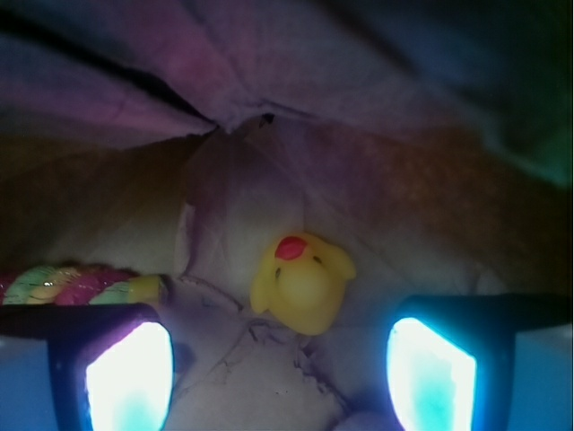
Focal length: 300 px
The camera is separated from point (69, 215) by 10.9 cm.
distance from point (183, 337) to point (372, 160) is roughly 9.7 cm
Point (327, 400) appears at a camera distance of 10.8 cm.
In this image, the depth of point (150, 168) is roughly 11.4 cm.
